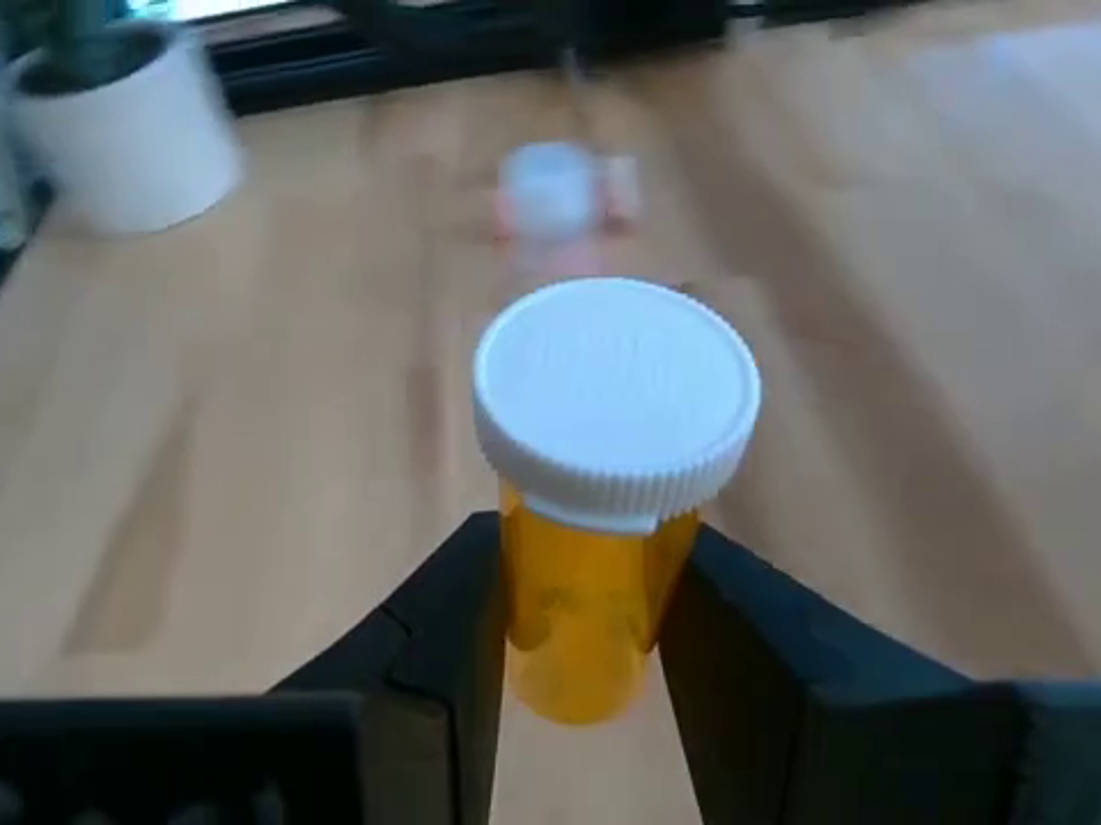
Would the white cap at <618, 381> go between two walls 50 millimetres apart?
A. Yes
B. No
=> A
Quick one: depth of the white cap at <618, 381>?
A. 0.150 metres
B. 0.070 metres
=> B
